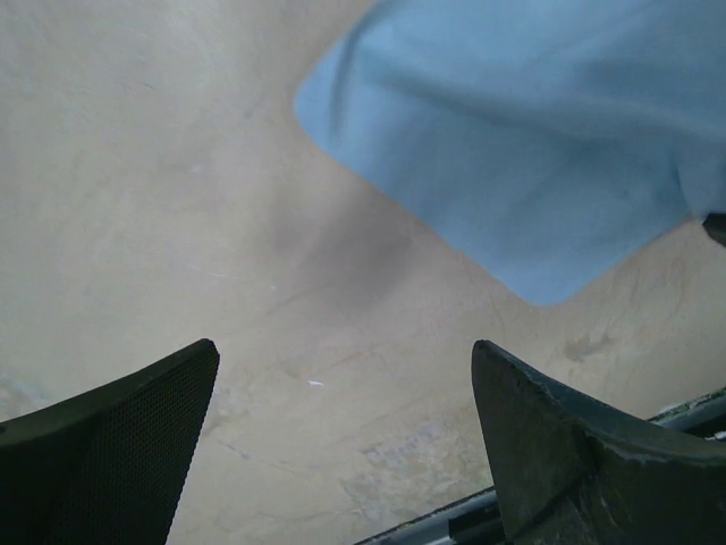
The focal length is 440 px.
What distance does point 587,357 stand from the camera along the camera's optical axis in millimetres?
210

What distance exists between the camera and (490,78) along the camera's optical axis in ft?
0.461

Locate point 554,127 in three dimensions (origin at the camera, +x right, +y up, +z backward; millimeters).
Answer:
(63, 50, -148)

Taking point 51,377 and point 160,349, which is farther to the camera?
point 51,377

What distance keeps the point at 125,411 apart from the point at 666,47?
17.5cm

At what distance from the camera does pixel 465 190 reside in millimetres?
164

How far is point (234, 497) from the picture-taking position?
0.315 m

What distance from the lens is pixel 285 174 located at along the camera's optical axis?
0.165 m

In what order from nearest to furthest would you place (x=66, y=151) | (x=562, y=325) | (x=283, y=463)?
1. (x=66, y=151)
2. (x=562, y=325)
3. (x=283, y=463)

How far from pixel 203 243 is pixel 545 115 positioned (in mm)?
140

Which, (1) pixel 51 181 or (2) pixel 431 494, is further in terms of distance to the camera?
(2) pixel 431 494

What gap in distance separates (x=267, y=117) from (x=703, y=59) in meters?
0.139

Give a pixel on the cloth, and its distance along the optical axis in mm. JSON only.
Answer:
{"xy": [533, 136], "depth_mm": 150}

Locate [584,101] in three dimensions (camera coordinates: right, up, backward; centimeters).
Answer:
(7.0, 5.7, -14.3)

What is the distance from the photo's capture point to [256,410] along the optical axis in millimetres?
251

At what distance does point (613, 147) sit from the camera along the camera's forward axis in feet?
0.493

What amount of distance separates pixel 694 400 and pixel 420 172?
19.0cm

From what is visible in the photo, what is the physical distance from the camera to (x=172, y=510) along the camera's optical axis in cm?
11.4
